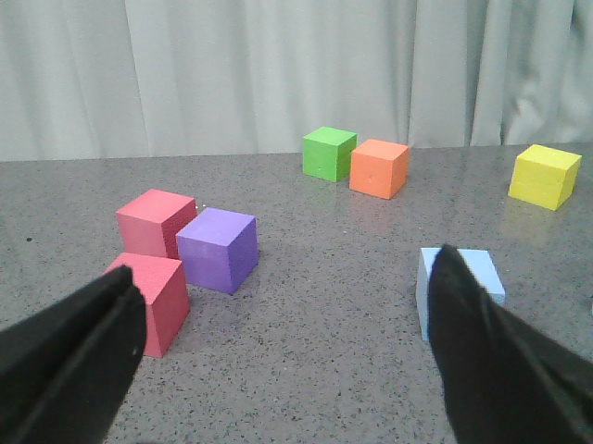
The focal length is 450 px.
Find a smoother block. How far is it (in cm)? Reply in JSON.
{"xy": [380, 162], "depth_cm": 61.2}
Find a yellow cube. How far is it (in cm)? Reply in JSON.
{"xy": [544, 175], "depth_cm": 58.9}
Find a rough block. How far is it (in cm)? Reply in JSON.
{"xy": [159, 277], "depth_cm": 39.3}
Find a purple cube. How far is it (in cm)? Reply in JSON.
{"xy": [217, 244], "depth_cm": 43.8}
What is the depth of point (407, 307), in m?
0.443
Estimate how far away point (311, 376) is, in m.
0.373
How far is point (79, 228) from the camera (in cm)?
58.5
